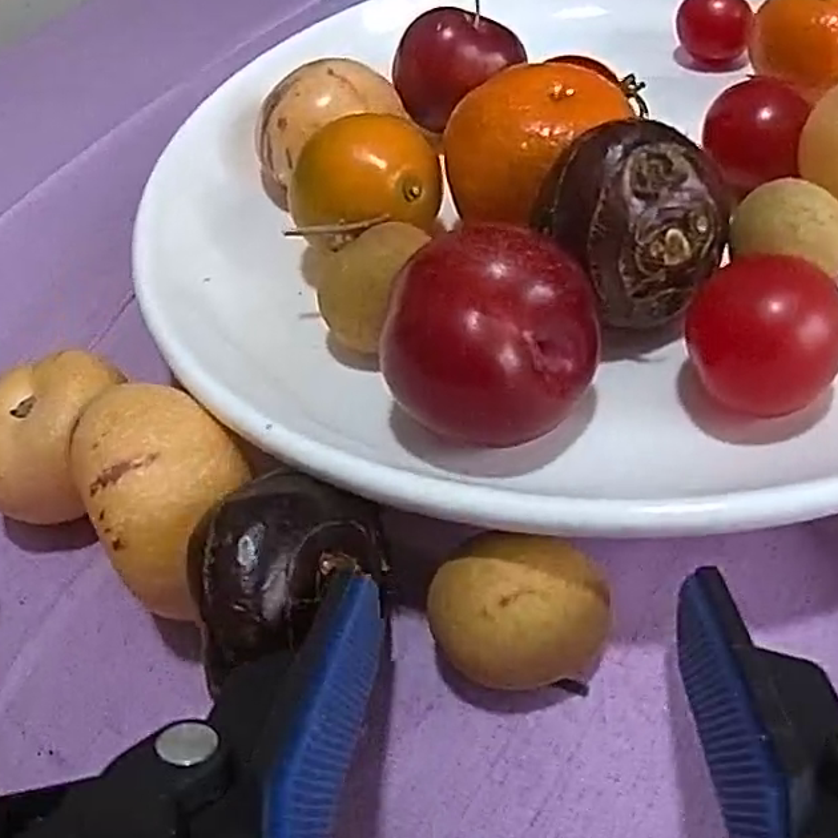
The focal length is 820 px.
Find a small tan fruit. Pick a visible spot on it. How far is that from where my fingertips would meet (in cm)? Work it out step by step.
Where the fingertips would meet: at (531, 612), depth ≈ 12.9 cm
Small tan fruit: at (518, 611), depth ≈ 12.1 cm
Forward = object depth - fingertip depth = 12.1 - 12.9 = -0.8 cm
Right of the fingertips ≈ -0.2 cm
Down from the fingertips ≈ -0.2 cm
Straight-line distance = √(forward² + right² + down²) = √((-0.8)² + (-0.2)² + (-0.2)²) = 0.8 cm
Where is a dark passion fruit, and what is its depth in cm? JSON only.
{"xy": [278, 558], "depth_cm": 11.4}
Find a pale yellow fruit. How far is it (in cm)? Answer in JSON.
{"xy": [39, 431], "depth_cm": 15.5}
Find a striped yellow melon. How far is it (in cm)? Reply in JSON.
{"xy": [158, 491], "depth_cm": 12.5}
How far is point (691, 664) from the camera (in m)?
0.111
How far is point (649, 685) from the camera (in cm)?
13.4
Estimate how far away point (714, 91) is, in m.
0.254
